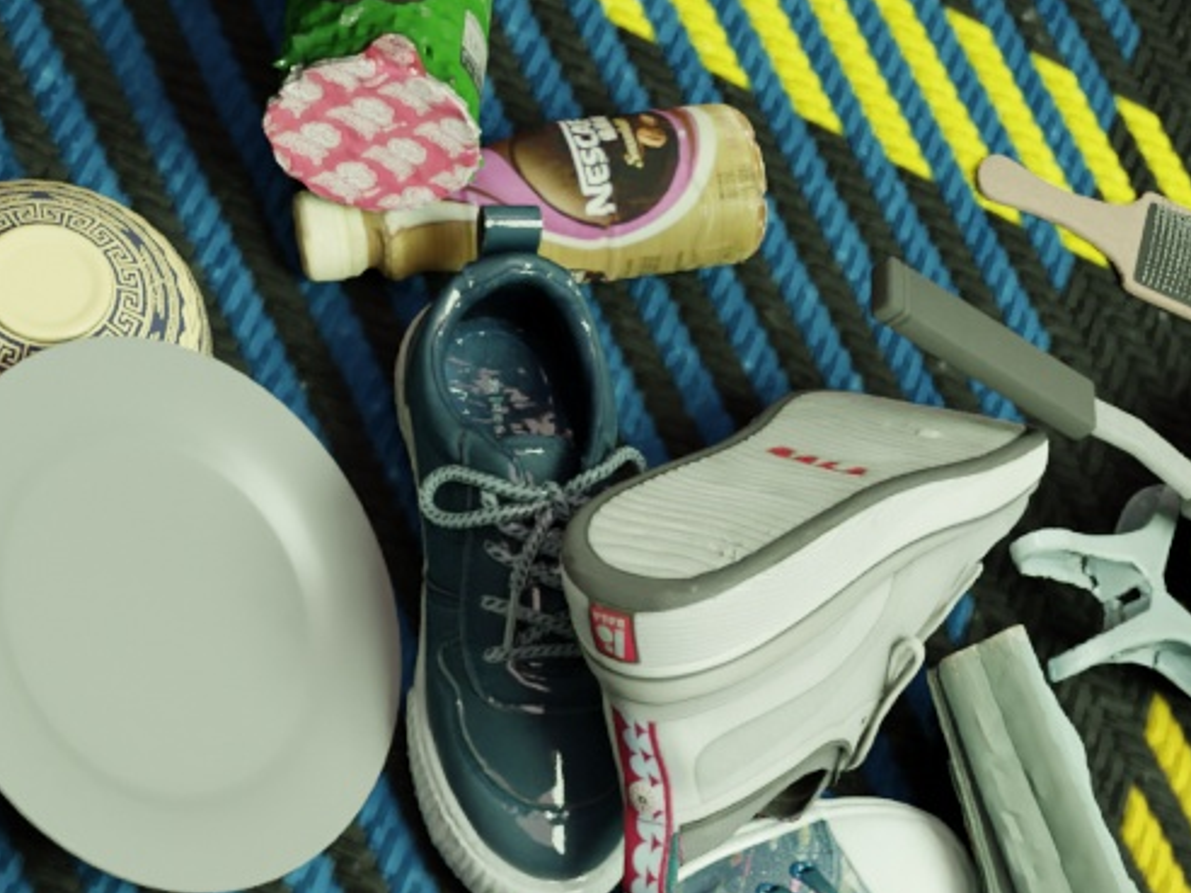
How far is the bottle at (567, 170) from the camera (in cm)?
80.6
